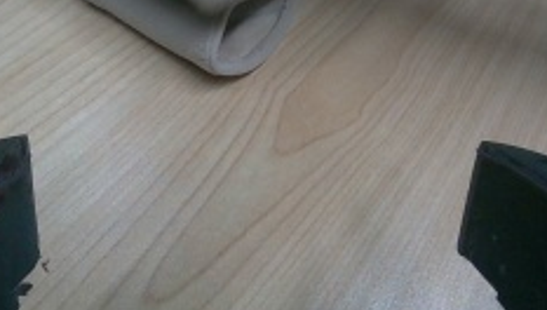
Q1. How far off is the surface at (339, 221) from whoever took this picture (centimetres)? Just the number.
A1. 14.4

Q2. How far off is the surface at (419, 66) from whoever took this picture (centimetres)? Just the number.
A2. 19.6

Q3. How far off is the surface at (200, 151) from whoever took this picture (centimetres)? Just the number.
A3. 14.8

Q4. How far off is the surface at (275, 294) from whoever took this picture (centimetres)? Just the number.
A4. 12.6

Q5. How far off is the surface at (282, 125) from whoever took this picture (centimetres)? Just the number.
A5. 16.2

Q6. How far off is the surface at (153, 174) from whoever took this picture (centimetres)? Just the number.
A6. 13.9

